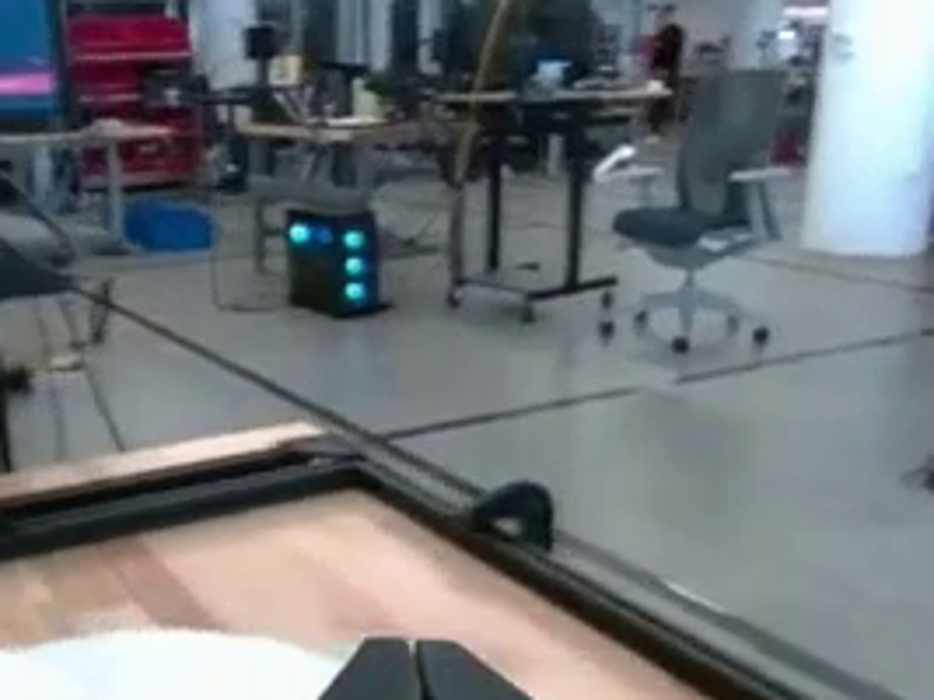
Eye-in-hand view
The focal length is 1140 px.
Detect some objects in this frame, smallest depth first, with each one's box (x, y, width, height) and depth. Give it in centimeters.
gray office chair: [595, 70, 192, 284], 503.5 cm
black standing desk: [437, 88, 231, 248], 543.0 cm
black computer tower: [287, 210, 101, 108], 545.1 cm
blue bin: [126, 203, 87, 49], 607.6 cm

